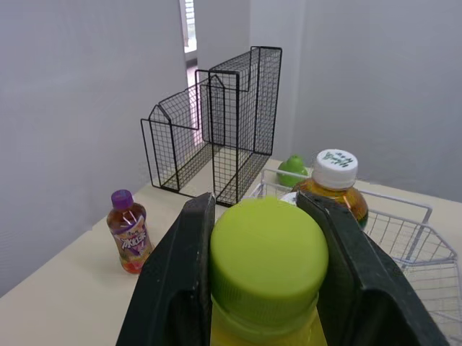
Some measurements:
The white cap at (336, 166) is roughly 28 mm across.
